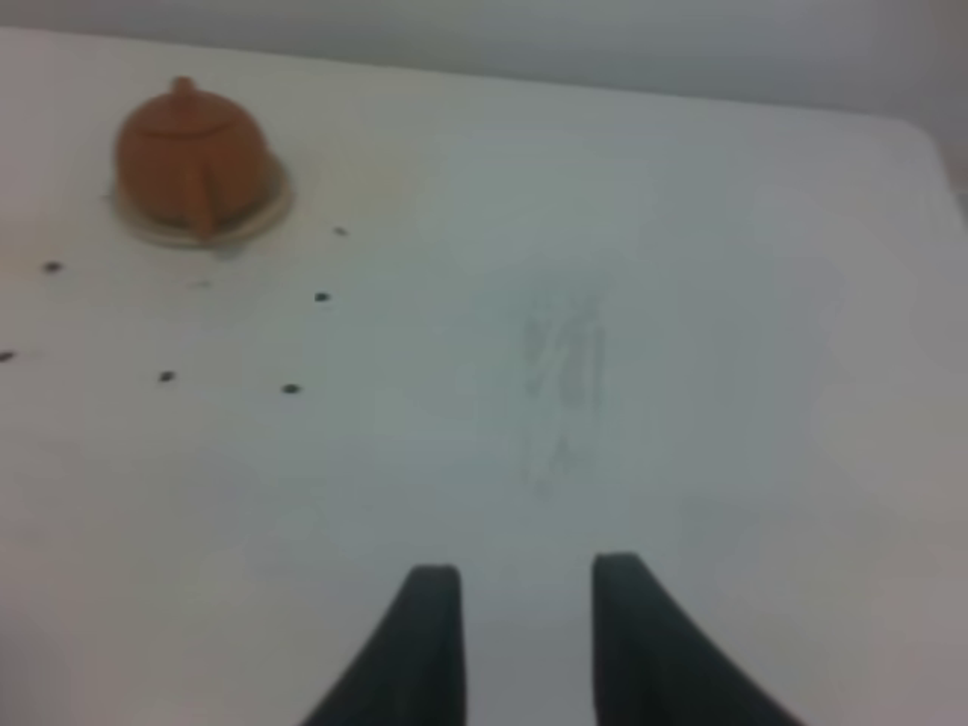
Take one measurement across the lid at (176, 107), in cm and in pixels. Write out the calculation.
Physical size ≈ 5.5 cm
Endpoints: (141, 107), (239, 107)
Size in the image = 239 − 141 = 98 px
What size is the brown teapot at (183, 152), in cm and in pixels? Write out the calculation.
Physical size ≈ 8.2 cm
Endpoints: (144, 103), (236, 219)
Size in the image = √((236 − 144)² + (219 − 103)²) = 148 px
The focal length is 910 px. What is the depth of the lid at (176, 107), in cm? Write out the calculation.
Depth = focal length × physical size / size in the image = 910 × 5.5 / 98 = 51.1 cm
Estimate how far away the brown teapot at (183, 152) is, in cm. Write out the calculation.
Depth = focal length × physical size / size in the image = 910 × 8.2 / 148 = 50.4 cm
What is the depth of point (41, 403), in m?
0.45
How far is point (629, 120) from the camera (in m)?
0.65
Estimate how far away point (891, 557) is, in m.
0.41
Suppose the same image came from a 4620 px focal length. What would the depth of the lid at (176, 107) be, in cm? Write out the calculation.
Depth = focal length × physical size / size in the image = 4620 × 5.5 / 98 = 259.3 cm
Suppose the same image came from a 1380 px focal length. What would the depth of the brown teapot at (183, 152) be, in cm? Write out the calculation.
Depth = focal length × physical size / size in the image = 1380 × 8.2 / 148 = 76.5 cm
